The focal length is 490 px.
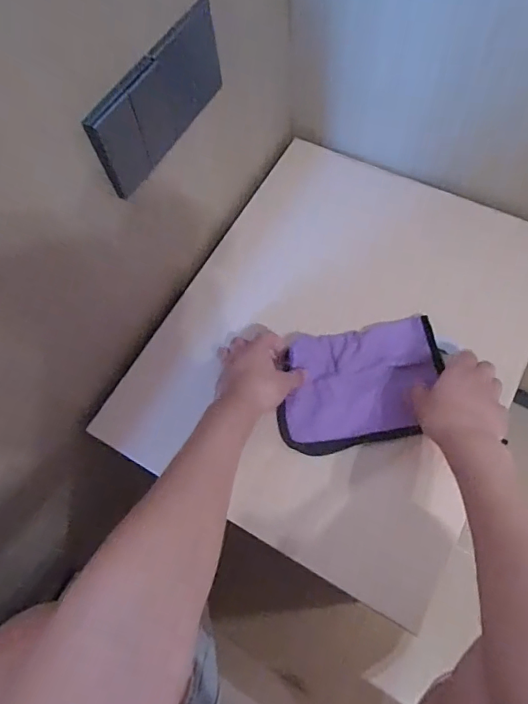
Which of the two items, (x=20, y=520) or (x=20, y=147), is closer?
(x=20, y=147)

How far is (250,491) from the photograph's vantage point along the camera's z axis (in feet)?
1.67

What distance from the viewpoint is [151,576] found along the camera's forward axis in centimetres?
25.7

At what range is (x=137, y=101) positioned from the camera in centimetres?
39.7

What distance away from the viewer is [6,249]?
384 millimetres

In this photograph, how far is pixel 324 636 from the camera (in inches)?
35.52

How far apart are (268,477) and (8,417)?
263 millimetres

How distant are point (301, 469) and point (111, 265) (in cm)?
29.4

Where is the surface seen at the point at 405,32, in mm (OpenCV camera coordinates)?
(166, -376, 568)

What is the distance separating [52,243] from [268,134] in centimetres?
34.5

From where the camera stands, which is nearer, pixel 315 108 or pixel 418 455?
pixel 418 455

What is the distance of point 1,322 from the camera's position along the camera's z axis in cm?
41.3

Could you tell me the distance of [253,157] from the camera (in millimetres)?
641

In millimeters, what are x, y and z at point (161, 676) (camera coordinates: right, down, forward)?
(-48, 153, 232)

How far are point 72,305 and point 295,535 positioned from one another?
32.2 cm

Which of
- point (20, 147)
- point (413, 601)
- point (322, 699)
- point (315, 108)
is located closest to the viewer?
point (20, 147)

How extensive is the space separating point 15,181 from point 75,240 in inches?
3.58

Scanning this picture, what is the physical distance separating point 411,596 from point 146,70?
52.8cm

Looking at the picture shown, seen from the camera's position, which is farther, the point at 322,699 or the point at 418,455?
the point at 322,699

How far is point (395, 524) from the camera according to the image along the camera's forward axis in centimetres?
50.0

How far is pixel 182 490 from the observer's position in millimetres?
317

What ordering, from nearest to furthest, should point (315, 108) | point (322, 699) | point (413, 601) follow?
point (413, 601), point (315, 108), point (322, 699)

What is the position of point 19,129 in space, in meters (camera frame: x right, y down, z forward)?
(-0.180, -0.164, 0.357)
